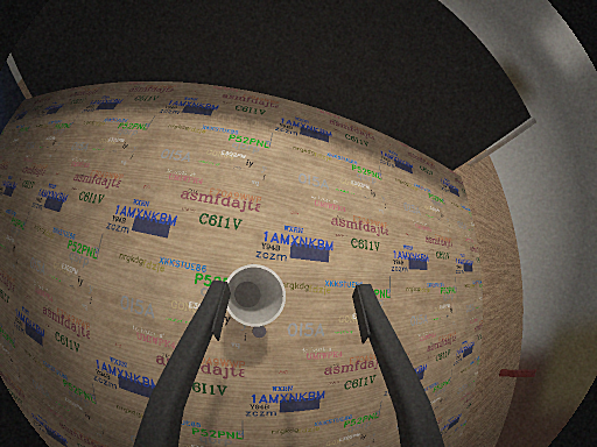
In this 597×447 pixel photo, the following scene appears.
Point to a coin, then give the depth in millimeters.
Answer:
[259,331], 282 millimeters

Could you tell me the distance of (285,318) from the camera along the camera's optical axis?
0.994 feet

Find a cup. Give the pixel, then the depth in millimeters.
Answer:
(253,295), 297 millimeters

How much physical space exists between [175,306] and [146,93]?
1.626 ft

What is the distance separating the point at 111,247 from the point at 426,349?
66.8 cm

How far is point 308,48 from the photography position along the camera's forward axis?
36.3cm

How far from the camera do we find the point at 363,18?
0.27 metres

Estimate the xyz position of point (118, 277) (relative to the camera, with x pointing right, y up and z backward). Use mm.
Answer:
(-285, -86, -235)

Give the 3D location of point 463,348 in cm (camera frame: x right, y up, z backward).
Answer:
(48.8, -37.1, -39.9)

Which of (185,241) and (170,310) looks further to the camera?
(185,241)

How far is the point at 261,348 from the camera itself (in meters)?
0.28

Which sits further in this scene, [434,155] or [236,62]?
[434,155]

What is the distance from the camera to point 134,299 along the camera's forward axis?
235mm

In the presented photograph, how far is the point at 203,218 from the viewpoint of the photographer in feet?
1.03

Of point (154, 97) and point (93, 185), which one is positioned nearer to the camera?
point (93, 185)

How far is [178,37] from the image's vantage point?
0.30 meters

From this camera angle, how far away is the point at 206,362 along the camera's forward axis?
0.794 ft

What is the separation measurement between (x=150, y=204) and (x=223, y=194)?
0.13 m

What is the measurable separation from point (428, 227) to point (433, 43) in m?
0.47
